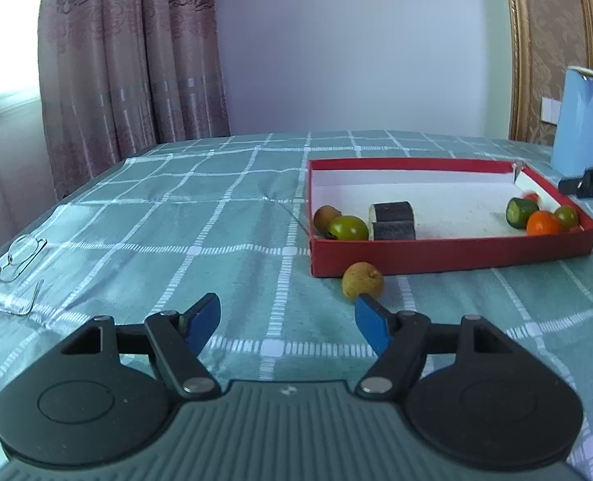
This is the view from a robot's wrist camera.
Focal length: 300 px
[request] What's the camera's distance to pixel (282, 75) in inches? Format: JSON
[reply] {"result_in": 44.5}
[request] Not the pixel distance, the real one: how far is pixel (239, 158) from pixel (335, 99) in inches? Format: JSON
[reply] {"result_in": 31.1}
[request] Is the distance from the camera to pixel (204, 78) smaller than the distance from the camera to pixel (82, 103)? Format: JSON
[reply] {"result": false}
